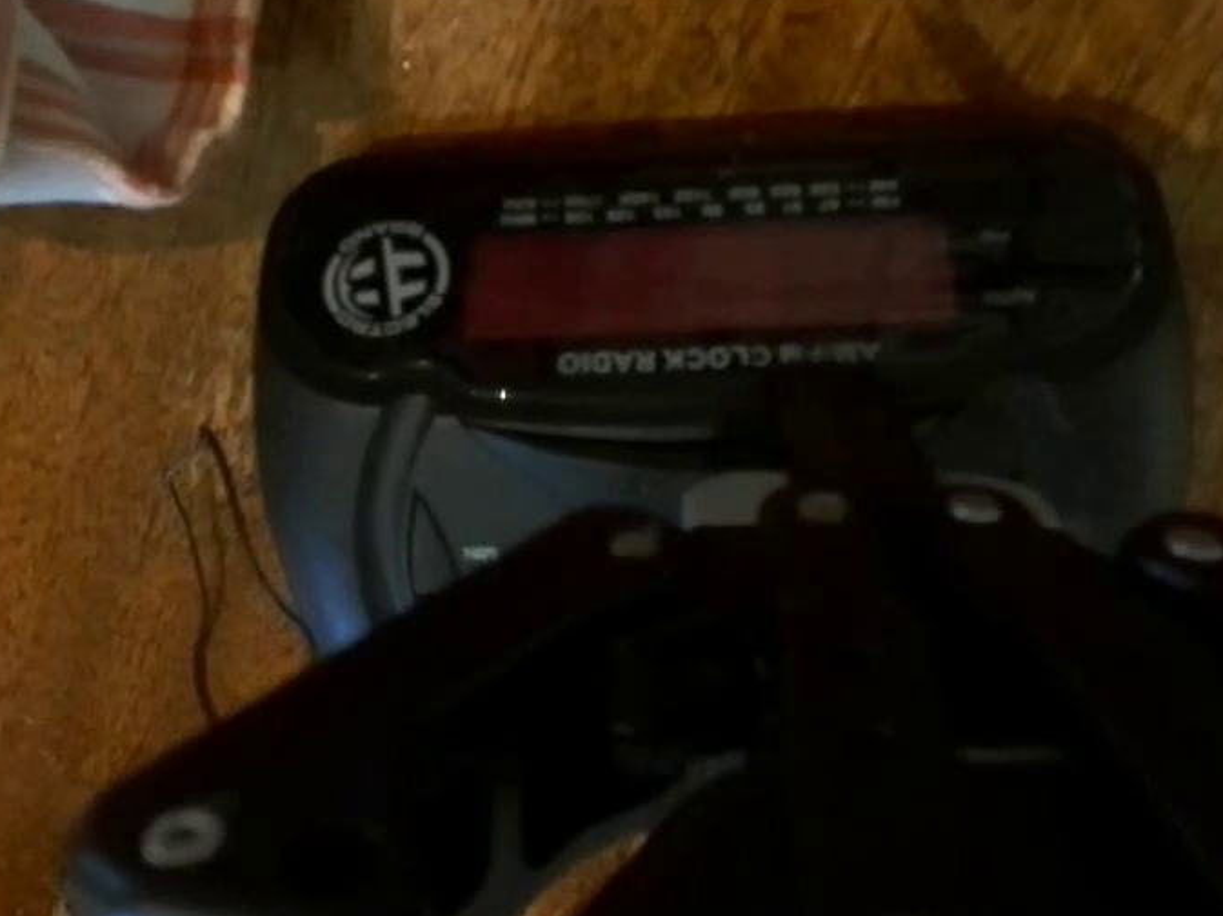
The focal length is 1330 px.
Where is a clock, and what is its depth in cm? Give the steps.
Position in the image: (709, 284)
Edges: (256, 411), (1180, 287)
Span in pixels = √((1180 - 256)² + (411 - 287)²) = 932 px
Physical span ≈ 12.9 cm
Depth = focal length × physical span / span in pixels = 1330 × 12.9 / 932 = 18.4 cm
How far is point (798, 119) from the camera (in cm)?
20.6
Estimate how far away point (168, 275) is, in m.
0.227
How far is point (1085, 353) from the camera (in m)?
0.176
